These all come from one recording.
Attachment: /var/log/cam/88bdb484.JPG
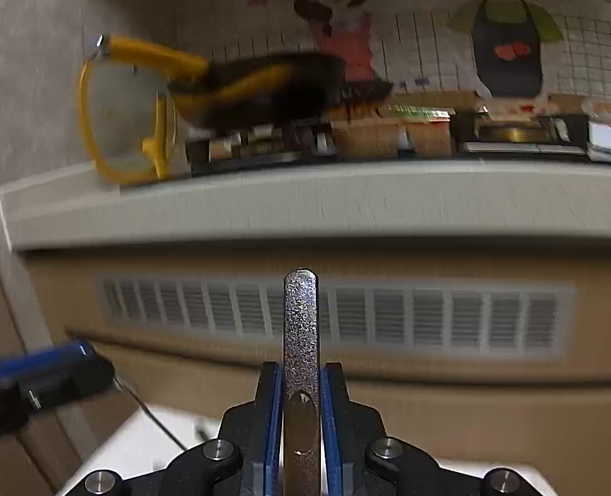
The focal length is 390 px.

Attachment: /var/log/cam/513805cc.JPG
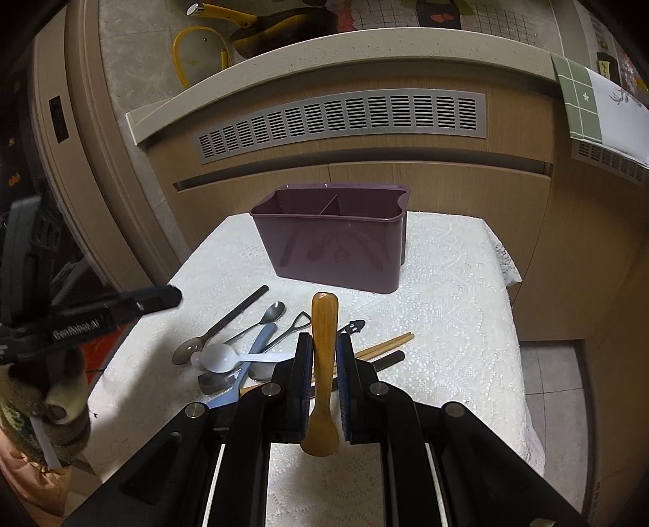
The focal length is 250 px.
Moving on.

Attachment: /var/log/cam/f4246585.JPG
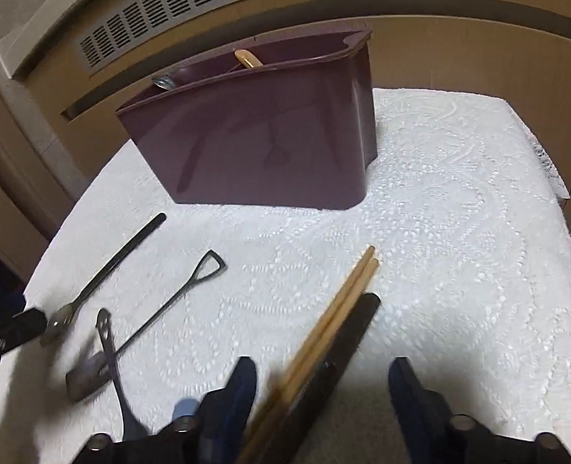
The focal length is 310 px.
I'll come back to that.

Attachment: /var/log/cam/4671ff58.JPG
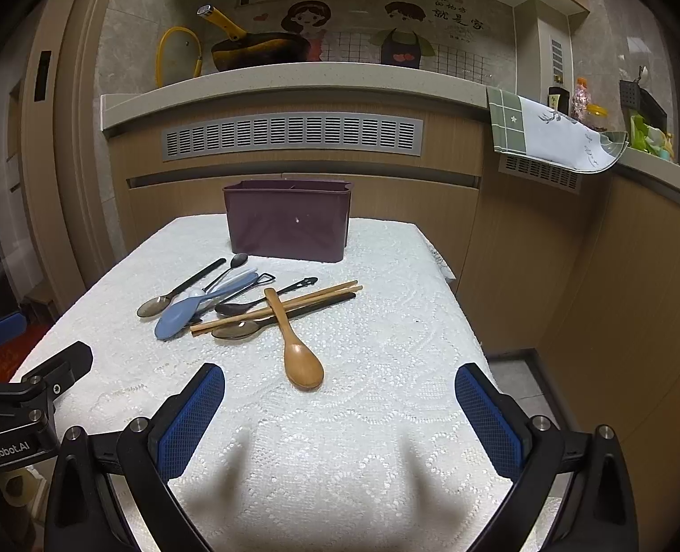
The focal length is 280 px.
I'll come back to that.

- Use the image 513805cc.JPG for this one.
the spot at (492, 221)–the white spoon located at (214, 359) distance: 517 mm
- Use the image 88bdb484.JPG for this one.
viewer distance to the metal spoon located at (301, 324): 125 mm
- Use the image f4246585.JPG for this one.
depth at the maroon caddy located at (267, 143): 185 mm
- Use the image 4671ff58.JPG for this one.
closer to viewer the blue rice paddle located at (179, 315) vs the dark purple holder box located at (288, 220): The blue rice paddle
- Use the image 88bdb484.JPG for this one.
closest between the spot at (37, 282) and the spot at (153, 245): The spot at (153, 245)
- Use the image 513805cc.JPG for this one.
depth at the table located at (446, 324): 248 mm
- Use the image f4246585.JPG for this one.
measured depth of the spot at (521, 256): 143 mm
